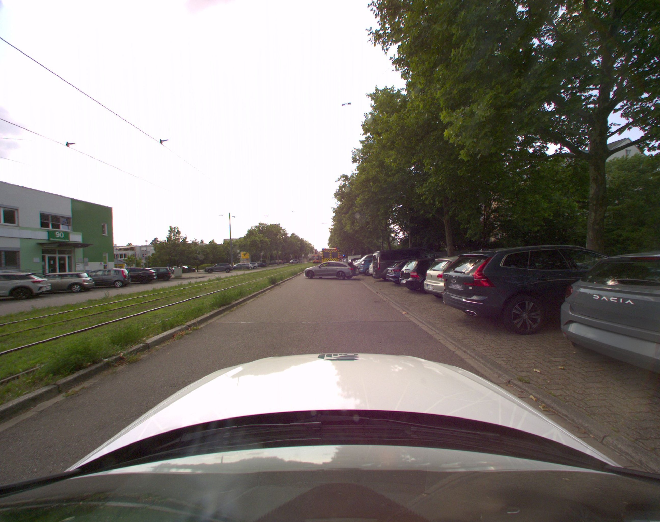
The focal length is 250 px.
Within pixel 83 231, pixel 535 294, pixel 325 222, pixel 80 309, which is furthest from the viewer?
pixel 325 222

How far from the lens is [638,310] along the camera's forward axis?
253cm

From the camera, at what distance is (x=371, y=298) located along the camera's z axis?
32.3ft

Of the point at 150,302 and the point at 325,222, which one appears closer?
the point at 150,302

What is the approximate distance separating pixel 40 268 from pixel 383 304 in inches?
1388

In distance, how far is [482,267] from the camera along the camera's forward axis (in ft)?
16.2

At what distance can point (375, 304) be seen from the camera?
862 cm

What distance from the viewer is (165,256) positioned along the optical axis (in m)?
42.0

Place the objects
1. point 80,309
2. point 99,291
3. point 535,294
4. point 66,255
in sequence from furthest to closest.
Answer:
point 66,255, point 99,291, point 80,309, point 535,294

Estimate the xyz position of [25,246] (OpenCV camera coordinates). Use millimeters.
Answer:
(-29572, -1247, 23645)

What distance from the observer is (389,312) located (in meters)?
7.27

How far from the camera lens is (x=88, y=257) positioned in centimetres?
2986

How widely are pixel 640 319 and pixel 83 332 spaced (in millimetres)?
9442

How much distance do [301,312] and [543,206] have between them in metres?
20.6

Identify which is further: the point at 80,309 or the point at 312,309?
the point at 80,309

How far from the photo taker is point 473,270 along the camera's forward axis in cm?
498

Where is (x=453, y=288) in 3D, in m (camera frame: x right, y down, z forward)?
(2.67, 0.63, 5.52)

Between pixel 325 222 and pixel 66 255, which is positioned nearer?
pixel 66 255

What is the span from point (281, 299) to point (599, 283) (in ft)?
28.6

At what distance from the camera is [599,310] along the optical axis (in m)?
2.91

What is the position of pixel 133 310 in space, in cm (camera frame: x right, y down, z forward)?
(-665, 167, 819)

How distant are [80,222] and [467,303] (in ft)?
134

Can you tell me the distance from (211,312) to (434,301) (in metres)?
6.89
